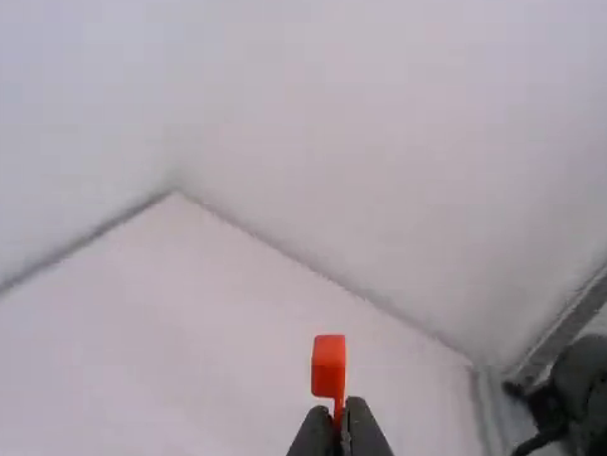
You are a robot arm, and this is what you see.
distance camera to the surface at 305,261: 1.00 m.
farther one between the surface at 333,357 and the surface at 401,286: The surface at 401,286.
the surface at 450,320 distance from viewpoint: 0.98 m.
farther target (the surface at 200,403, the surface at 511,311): The surface at 511,311.
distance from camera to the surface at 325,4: 0.83 m.
